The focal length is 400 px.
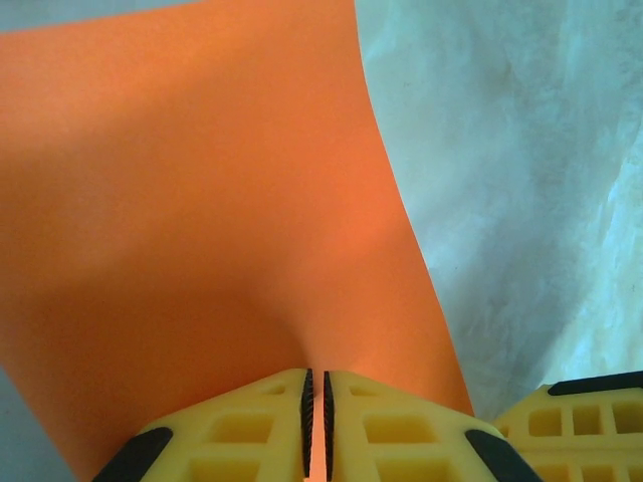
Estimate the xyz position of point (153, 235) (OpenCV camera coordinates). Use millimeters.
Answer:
(-30, -2, 73)

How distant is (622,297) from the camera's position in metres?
0.225

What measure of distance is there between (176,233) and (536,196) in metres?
0.145

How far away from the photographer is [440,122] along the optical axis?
0.401 feet

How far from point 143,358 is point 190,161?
3.8 centimetres

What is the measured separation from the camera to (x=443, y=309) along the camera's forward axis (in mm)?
127

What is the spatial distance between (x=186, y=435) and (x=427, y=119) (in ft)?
0.339

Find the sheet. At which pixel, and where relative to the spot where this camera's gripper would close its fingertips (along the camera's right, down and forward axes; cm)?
(201,201), offset (-2.3, -4.3, -1.6)

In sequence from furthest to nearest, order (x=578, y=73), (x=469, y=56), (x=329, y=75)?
(x=578, y=73), (x=469, y=56), (x=329, y=75)

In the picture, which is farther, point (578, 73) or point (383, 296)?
point (578, 73)

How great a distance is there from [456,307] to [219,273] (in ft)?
0.280

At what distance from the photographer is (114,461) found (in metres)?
0.055

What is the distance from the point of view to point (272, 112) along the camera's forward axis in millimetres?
85

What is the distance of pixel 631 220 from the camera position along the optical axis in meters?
0.228

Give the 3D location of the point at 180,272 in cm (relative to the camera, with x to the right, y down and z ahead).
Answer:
(-2.6, 0.5, 7.6)

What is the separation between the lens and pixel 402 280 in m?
0.114

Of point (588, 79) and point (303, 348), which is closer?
point (303, 348)

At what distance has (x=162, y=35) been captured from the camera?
7.2cm
